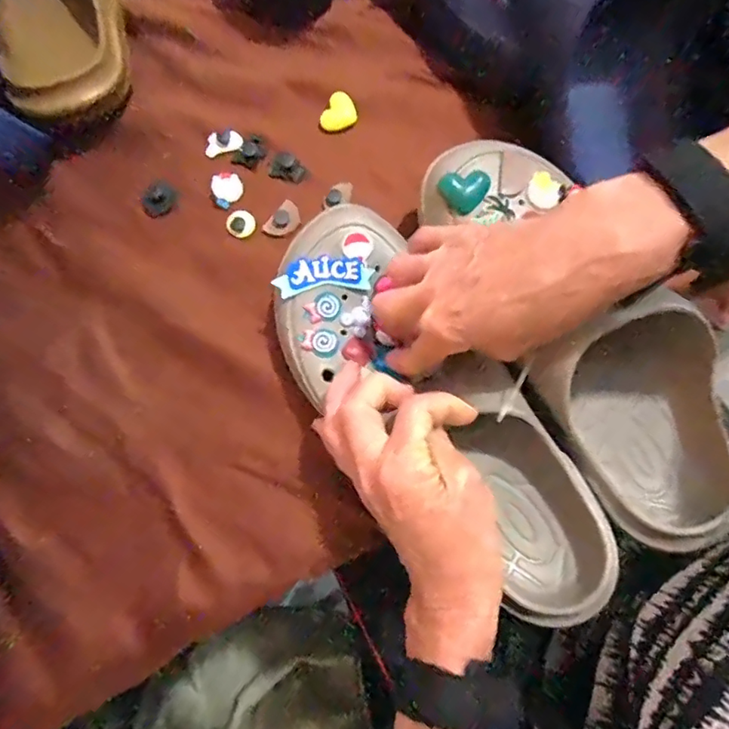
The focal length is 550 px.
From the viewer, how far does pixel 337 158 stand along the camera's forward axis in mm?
445

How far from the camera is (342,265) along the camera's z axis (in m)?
0.353

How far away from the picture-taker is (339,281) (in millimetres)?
354

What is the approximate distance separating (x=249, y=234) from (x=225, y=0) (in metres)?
0.218

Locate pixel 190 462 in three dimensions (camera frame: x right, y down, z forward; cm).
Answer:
(-12.2, 6.9, 38.4)

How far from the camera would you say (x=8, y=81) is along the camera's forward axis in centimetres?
39.3

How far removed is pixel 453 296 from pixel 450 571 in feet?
0.457

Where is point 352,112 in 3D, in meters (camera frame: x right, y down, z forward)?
(-0.009, -0.200, 0.434)

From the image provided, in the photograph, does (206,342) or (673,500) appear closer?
(673,500)

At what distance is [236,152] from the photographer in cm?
43.1

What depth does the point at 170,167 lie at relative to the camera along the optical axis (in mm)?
427

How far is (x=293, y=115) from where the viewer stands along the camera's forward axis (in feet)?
1.455

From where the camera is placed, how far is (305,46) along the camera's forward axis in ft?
1.497

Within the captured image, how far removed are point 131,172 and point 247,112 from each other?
0.104 m

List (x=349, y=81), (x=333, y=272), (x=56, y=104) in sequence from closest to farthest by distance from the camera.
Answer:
(x=333, y=272) → (x=56, y=104) → (x=349, y=81)

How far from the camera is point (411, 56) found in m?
0.453

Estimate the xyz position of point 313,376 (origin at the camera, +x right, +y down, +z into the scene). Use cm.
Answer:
(-3.2, 0.7, 34.7)

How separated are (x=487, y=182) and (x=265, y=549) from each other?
0.285 meters

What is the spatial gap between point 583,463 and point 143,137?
1.317 ft

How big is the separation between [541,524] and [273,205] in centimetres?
30.1

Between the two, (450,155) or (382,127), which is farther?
(382,127)

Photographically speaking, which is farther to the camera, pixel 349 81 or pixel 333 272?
pixel 349 81

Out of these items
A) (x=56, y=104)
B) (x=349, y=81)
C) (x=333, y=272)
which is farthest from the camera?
(x=349, y=81)
